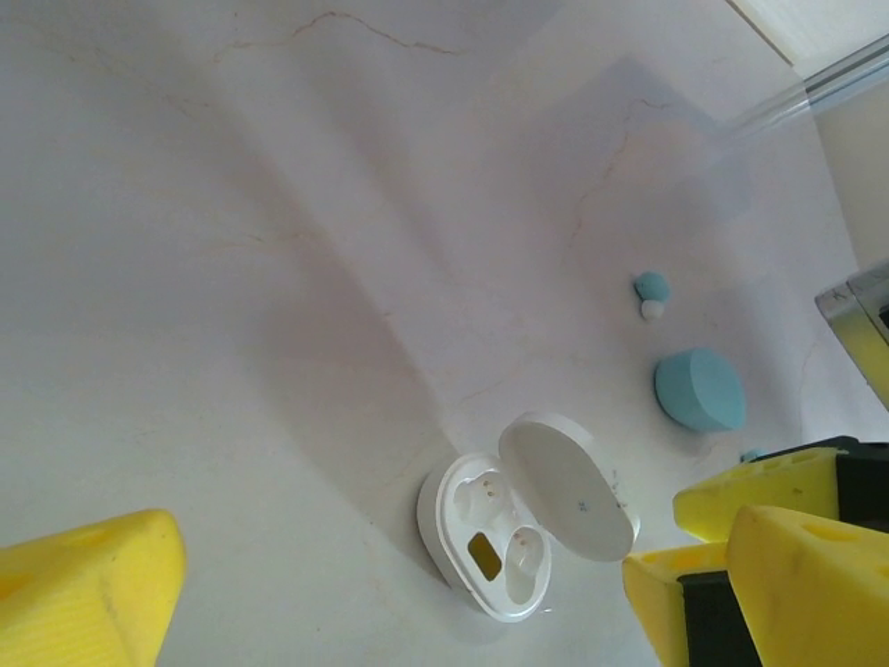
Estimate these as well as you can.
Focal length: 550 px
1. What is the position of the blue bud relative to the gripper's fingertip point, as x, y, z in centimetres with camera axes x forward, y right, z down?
(21.6, 11.6, -6.0)
